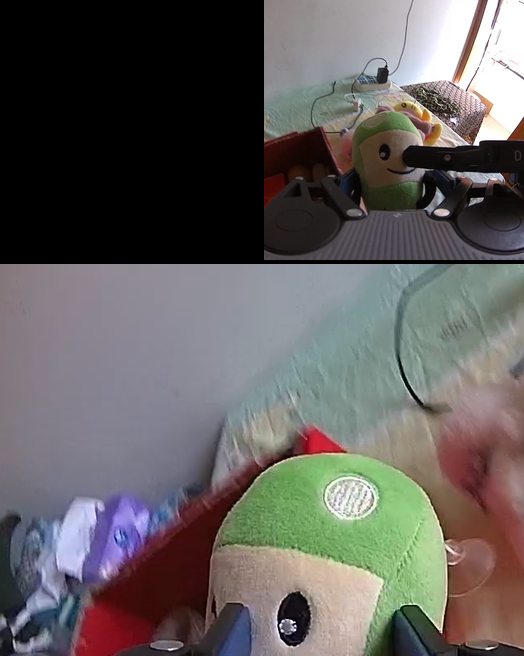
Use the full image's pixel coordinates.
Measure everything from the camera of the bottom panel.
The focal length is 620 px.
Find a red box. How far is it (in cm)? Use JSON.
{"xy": [154, 576], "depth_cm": 49.8}
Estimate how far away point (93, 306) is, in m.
0.787
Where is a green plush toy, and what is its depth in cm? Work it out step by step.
Pixel: (327, 543)
Endpoints: (207, 607), (447, 561)
Span in the image = sqrt((447 - 207)**2 + (607 - 561)**2) = 244 px
Actual span ~ 6.3 cm
Depth = focal length * actual span / span in the image = 620 * 6.3 / 244 = 16.0 cm
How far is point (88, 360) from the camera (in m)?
0.849
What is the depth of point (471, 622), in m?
0.371
